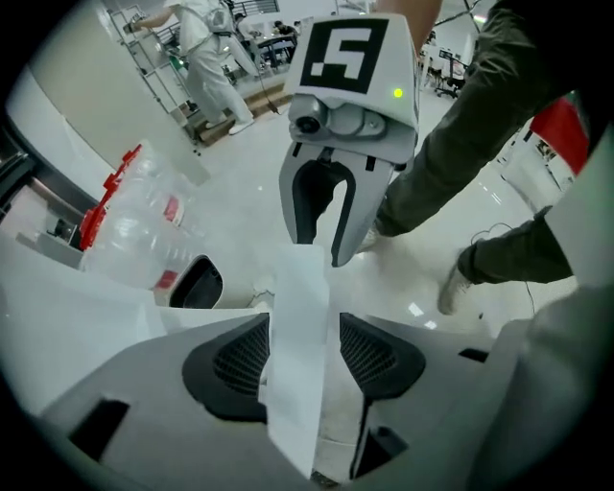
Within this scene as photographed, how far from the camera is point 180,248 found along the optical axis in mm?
410

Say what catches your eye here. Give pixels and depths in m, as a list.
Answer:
- floor (230, 192): 0.748 m
- cabinet door (297, 288): 0.109 m

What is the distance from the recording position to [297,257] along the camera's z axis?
11.5 cm

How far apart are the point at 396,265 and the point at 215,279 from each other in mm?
617

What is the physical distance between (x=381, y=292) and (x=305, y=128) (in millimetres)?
497

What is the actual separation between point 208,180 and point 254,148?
0.401 metres

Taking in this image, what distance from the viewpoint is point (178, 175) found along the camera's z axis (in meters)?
0.655

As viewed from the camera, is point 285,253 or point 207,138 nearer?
point 285,253

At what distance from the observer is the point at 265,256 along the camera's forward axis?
56.0 cm

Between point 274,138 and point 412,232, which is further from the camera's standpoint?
point 274,138

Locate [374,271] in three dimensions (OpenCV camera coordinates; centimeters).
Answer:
(23.6, 9.5, 46.9)

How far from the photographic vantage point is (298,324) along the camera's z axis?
10.2 cm

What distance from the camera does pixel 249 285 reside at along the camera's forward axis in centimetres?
50.7

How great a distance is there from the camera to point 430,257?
44.3 cm

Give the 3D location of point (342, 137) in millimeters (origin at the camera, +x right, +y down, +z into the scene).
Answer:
(27, -78, 90)

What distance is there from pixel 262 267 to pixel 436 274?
66.0 centimetres

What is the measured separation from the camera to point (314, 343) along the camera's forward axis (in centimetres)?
9.7

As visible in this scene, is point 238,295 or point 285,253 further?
point 238,295
